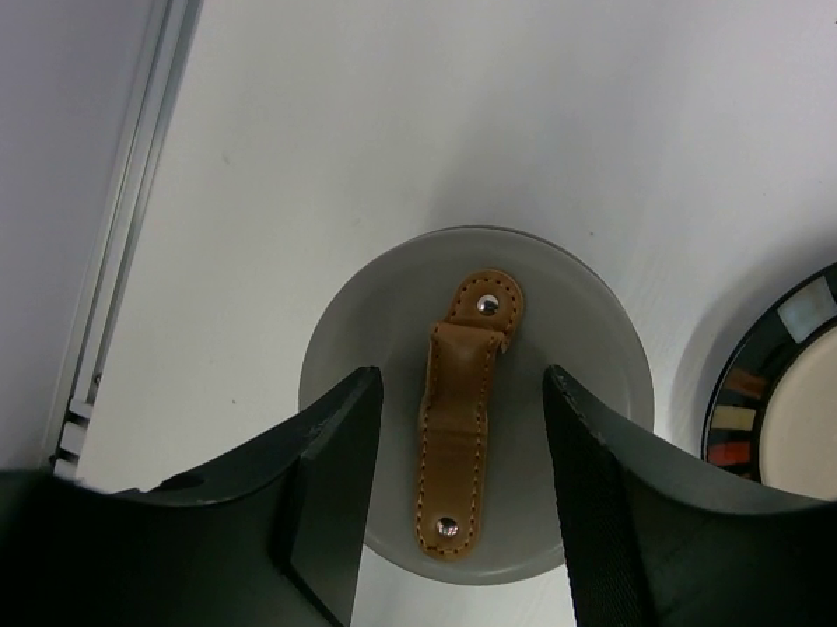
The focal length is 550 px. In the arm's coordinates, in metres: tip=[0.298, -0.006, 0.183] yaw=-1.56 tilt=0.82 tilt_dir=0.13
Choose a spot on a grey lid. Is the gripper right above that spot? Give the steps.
Grey lid: at (381, 316)
Going straight down, the gripper lands at: (460, 378)
Offset right in the picture ≈ -0.026 m
Offset up in the picture ≈ 0.016 m
Picture right, in the arm's axes = (cos(yaw), sin(yaw)) = (cos(-1.56), sin(-1.56)) = (0.011, -1.000)
Picture up, in the arm's axes = (-sin(yaw), cos(yaw)) = (1.000, 0.011)
Move = offset right × picture right + offset up × picture up = -0.026 × (0.011, -1.000) + 0.016 × (1.000, 0.011) = (0.016, 0.026) m
New position = tip + move = (0.298, -0.006) + (0.016, 0.026) = (0.314, 0.020) m
Length of the move = √(0.016² + 0.026²) = 0.031 m
Lined up (within 0.02 m)? 0.031 ≥ 0.02, so no
